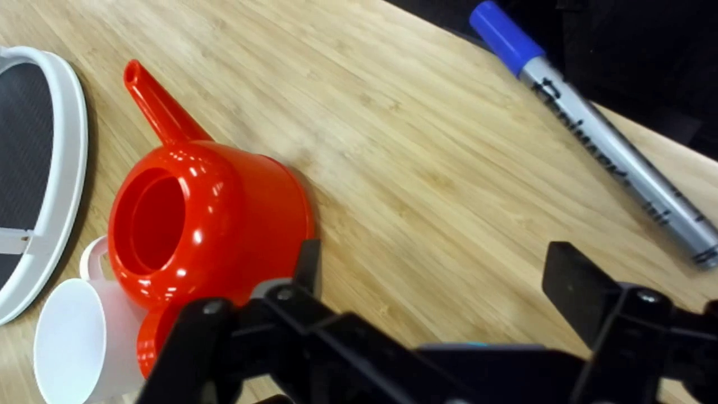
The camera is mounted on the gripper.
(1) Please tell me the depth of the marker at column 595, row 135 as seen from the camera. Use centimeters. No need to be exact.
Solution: 19 cm
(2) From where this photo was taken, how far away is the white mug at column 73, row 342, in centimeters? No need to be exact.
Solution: 26 cm
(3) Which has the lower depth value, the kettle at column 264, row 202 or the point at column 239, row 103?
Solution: The kettle at column 264, row 202
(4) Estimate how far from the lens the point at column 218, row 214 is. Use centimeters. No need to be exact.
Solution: 20 cm
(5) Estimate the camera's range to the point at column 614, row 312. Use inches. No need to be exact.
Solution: 4 in
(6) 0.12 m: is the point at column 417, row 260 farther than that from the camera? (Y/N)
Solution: Y
